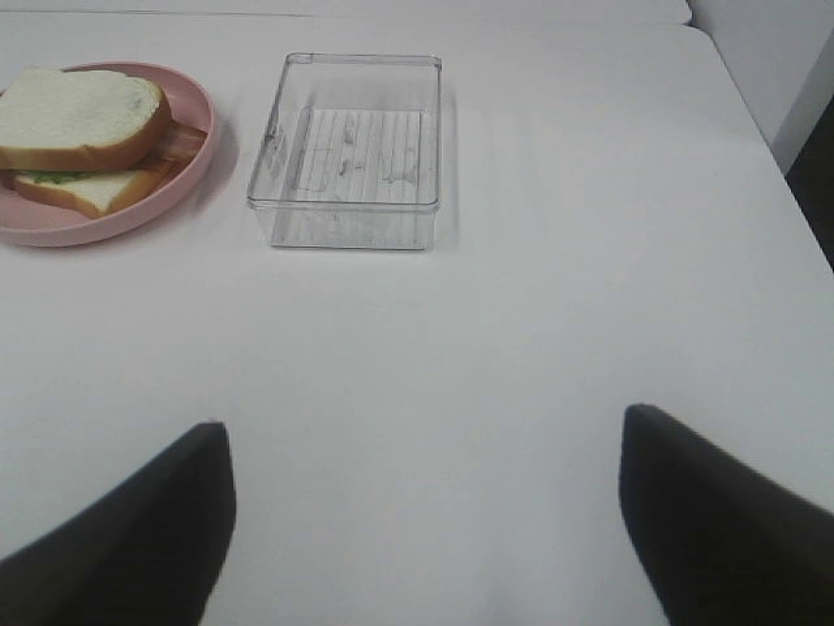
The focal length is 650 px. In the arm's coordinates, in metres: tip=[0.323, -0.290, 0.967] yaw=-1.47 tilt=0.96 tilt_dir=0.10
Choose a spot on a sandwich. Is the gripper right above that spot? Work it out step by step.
Sandwich: at (91, 140)
Spot straight below the gripper: below the picture
Offset right in the picture ~ -0.228 m
Offset up in the picture ~ 0.314 m
Picture right, in the arm's axes = (cos(yaw), sin(yaw)) = (cos(-1.47), sin(-1.47)) = (0.101, -0.995)
Picture up, in the arm's axes = (-sin(yaw), cos(yaw)) = (0.995, 0.101)
Move = offset right * picture right + offset up * picture up = -0.228 * (0.101, -0.995) + 0.314 * (0.995, 0.101) = (0.289, 0.259) m
Target = tip + move = (0.323, -0.290) + (0.289, 0.259) = (0.612, -0.031) m
Length of the move = sqrt(0.289**2 + 0.259**2) = 0.388 m
Lined up (within 0.02 m)? 0.388 >= 0.02, so no
